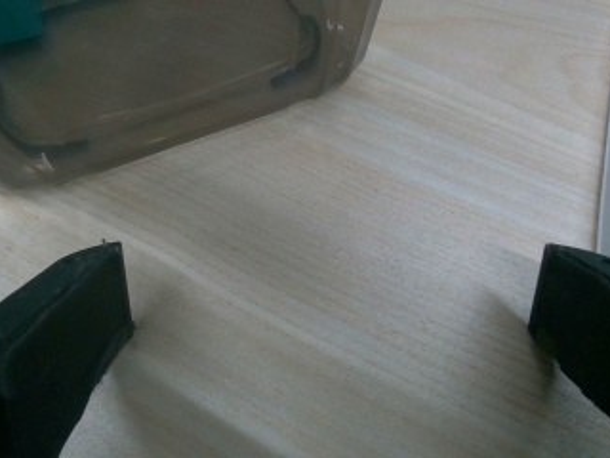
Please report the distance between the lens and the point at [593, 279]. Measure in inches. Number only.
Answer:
2.8
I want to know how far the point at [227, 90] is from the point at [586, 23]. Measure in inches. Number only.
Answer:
5.1
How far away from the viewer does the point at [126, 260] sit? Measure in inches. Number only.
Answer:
4.1
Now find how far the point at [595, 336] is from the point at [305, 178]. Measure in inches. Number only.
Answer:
2.9
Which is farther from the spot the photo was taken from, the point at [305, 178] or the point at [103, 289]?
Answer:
point at [305, 178]
